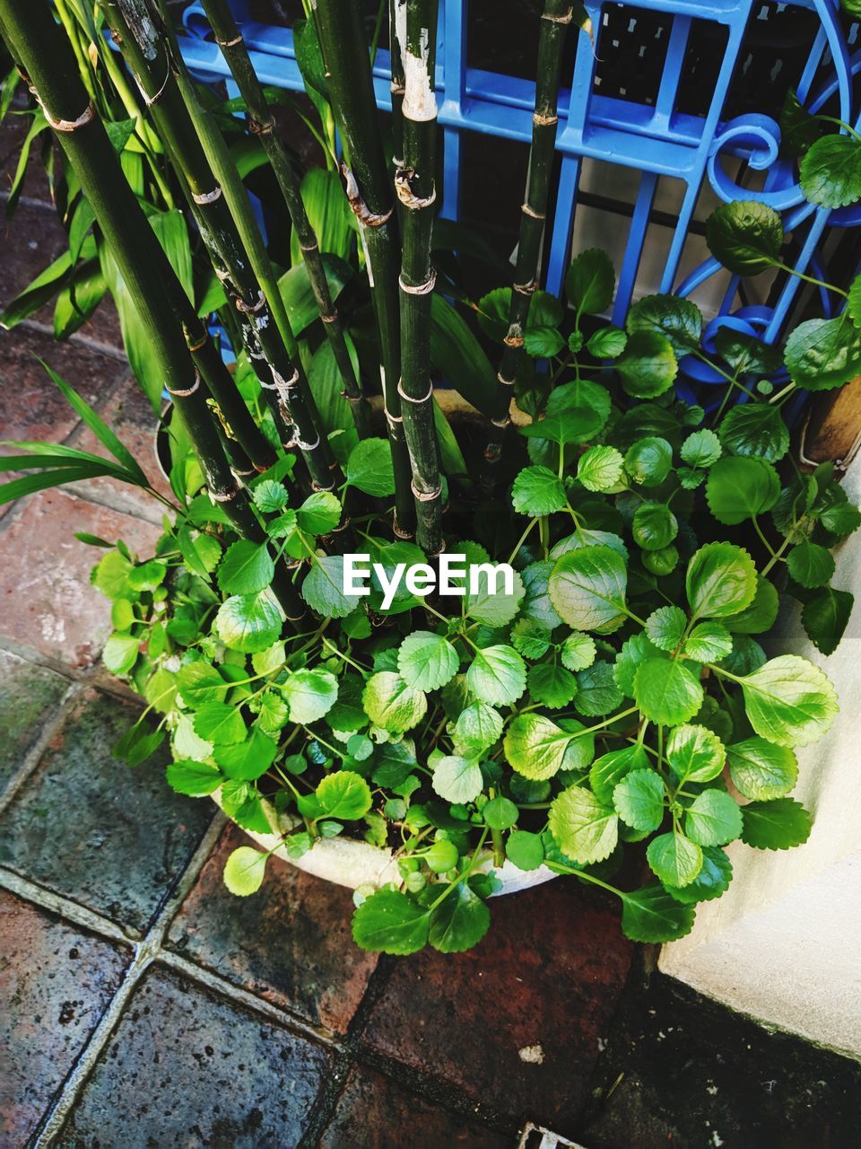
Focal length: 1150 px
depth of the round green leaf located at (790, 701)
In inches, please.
26.3 in
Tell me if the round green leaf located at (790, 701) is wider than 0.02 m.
yes
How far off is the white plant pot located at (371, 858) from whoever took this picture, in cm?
85.3 cm
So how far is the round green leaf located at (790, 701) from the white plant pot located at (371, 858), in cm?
34.4 cm
